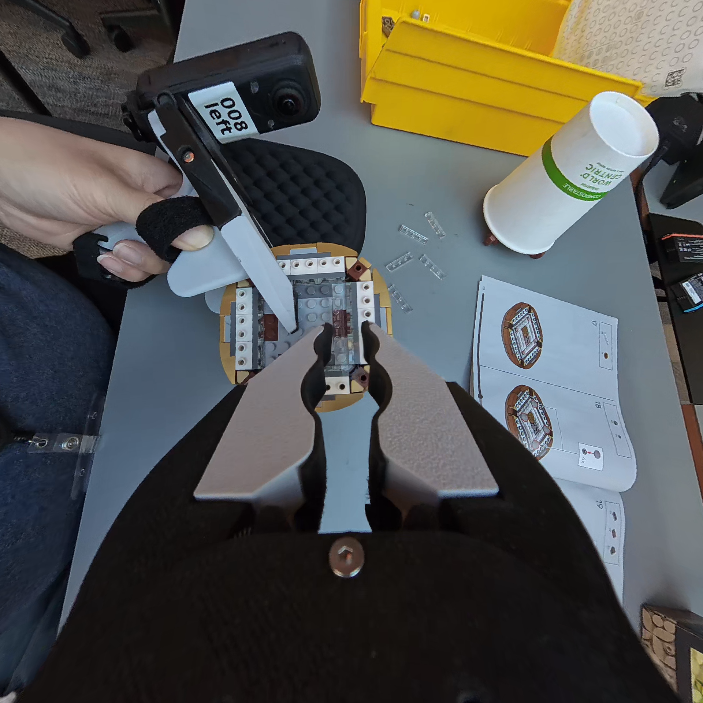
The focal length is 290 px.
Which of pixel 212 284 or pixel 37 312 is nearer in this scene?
pixel 212 284

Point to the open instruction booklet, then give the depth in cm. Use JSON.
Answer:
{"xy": [547, 380], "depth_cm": 30.6}

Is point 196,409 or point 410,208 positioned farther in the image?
point 410,208

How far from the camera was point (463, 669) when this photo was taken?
3.9cm

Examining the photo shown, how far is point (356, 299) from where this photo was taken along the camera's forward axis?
169 mm

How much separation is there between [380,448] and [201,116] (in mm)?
243

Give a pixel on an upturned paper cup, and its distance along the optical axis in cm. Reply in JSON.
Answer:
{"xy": [570, 171], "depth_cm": 24.0}

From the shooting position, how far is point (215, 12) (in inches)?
12.81

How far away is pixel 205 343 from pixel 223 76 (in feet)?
0.594

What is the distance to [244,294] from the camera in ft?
0.566

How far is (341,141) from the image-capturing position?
32.4 cm

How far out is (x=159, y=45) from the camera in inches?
43.05

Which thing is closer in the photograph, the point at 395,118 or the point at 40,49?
the point at 395,118

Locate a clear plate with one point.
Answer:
(344, 348)

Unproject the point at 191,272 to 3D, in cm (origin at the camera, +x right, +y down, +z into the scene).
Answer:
(-9.0, -4.4, 16.5)

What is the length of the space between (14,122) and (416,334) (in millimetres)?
296

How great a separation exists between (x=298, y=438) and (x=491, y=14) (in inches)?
22.90

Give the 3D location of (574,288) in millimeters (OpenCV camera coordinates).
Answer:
(260, -74, 344)

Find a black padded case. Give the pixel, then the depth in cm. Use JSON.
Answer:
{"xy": [296, 190], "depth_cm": 27.9}

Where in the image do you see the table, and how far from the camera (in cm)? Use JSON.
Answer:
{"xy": [159, 342], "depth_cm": 24.5}

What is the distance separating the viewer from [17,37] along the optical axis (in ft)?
3.269

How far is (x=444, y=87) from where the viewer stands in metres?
0.290
